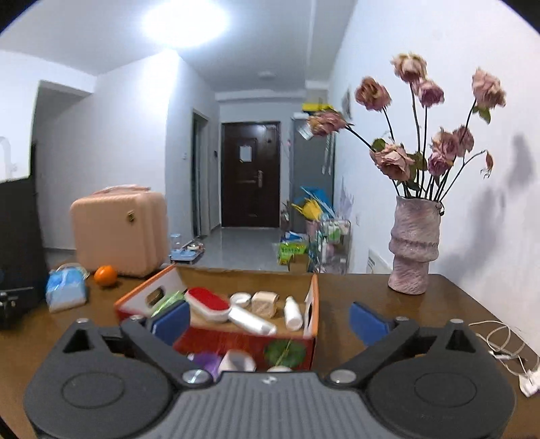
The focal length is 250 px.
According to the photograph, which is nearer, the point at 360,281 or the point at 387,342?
the point at 387,342

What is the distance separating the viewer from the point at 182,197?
3201 mm

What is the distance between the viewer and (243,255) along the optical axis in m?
3.28

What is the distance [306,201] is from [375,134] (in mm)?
1460

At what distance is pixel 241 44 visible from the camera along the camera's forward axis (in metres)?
2.33

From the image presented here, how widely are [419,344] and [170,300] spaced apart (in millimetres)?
470

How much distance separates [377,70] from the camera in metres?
1.14

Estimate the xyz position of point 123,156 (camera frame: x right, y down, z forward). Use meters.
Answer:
(-1.834, -1.080, 2.581)

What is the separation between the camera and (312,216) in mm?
2632

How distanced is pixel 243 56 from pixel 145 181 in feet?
6.86

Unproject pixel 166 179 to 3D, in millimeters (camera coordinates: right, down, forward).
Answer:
(-1226, -747, 2688)

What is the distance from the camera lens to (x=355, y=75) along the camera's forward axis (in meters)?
1.64

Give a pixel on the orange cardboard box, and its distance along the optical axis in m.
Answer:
(312,301), 0.420 m

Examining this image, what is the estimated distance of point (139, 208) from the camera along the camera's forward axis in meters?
0.57

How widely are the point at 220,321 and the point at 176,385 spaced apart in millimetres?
407

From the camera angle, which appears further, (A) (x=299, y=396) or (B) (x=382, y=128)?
(B) (x=382, y=128)

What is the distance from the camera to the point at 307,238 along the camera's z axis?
9.707ft

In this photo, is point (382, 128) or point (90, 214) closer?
point (90, 214)
